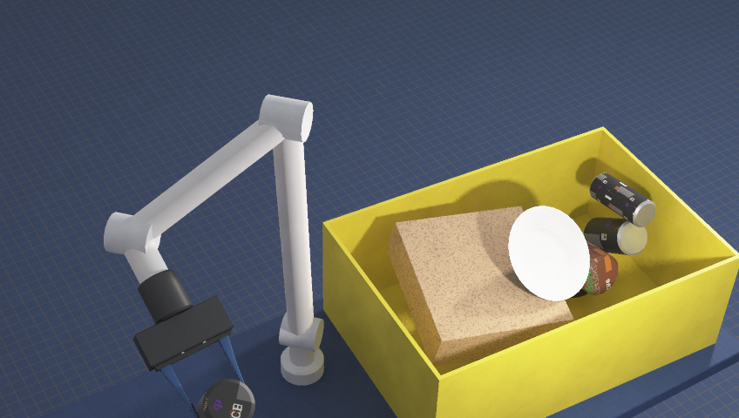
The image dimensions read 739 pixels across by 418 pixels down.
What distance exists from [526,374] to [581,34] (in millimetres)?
2506

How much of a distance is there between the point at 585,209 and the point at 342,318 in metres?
0.59

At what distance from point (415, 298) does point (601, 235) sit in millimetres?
409

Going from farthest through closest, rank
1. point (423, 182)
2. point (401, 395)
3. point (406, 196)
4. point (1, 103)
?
point (1, 103)
point (423, 182)
point (406, 196)
point (401, 395)

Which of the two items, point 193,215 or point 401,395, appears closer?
point 401,395

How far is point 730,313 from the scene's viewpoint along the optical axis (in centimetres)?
334.3

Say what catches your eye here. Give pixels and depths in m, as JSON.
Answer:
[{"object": "box", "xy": [468, 286], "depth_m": 2.116}]

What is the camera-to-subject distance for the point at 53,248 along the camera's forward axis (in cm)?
347.6

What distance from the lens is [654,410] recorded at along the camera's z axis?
3093 millimetres

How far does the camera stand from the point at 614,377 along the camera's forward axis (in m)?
2.17

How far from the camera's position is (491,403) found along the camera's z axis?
2.03 metres

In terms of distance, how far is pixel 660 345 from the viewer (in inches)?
85.73

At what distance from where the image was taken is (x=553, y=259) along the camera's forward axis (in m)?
2.16

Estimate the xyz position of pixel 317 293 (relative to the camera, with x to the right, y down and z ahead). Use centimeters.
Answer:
(-14.0, 23.0, 336.7)

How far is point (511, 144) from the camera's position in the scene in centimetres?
386.3

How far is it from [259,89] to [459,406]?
223.7 cm

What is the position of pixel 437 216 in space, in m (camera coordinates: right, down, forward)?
(0.126, 0.014, 2.299)

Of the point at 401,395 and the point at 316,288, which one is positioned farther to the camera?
the point at 316,288
